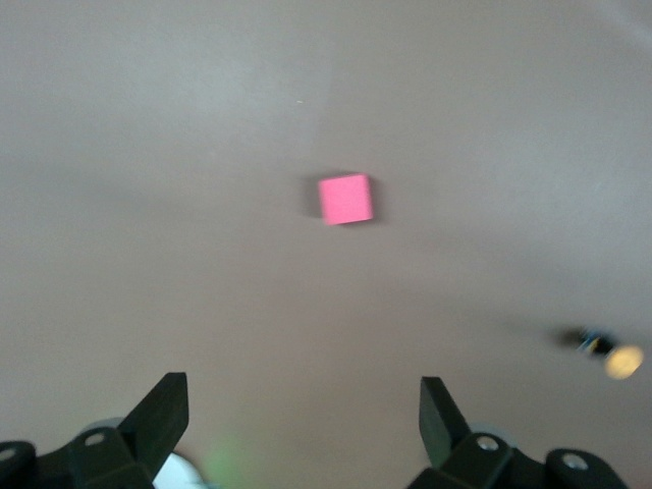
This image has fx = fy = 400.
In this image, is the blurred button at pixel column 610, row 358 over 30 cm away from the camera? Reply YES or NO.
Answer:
YES
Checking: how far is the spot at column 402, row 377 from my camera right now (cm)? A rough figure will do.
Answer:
63 cm
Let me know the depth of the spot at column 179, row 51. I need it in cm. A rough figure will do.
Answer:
55 cm
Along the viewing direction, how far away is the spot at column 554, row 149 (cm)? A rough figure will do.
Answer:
54 cm
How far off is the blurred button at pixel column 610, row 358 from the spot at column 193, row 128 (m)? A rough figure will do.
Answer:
0.66 m
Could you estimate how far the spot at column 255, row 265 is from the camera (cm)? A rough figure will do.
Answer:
61 cm
